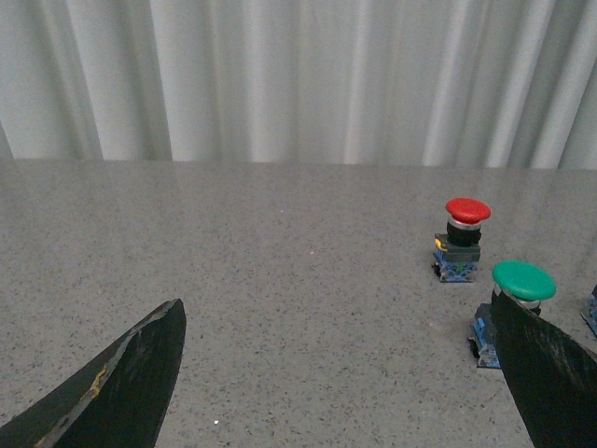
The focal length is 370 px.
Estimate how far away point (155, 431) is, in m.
0.085
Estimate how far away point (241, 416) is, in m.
0.240
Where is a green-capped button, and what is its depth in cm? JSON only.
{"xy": [525, 280], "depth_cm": 24.7}
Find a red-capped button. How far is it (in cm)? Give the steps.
Pixel: (467, 210)
Opposite edges: (448, 211), (490, 211)
Apparent size = 490 − 448 = 42 px
Physical size ≈ 3.7 cm
Distance from the camera = focal length × physical size ÷ apparent size = 370 × 3.7 ÷ 42 = 32.6 cm
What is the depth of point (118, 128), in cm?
65.4
